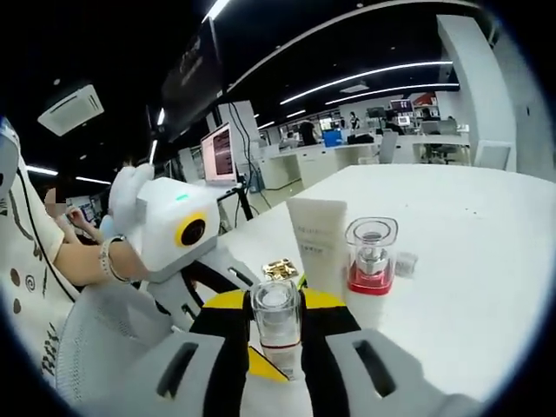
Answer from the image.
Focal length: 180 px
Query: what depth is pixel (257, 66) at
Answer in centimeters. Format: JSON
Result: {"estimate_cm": 277.1}
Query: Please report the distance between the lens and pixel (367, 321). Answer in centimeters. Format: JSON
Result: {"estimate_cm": 12.8}
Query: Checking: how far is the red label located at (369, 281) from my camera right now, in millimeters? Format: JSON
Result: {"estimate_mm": 117}
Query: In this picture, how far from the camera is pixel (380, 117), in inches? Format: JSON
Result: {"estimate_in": 152.3}
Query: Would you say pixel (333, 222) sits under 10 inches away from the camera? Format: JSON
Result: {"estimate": true}
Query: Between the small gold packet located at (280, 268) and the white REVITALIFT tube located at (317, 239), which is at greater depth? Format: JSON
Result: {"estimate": "small gold packet"}
